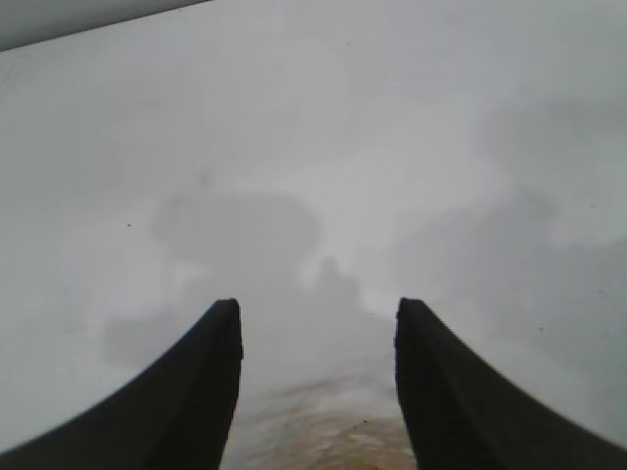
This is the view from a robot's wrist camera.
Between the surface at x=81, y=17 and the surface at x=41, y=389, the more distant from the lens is the surface at x=81, y=17.
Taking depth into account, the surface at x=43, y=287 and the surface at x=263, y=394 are 126 mm apart.
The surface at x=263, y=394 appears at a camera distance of 259 mm.
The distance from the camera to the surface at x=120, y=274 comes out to 265 mm.
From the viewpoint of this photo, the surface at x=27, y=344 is 260 mm away.
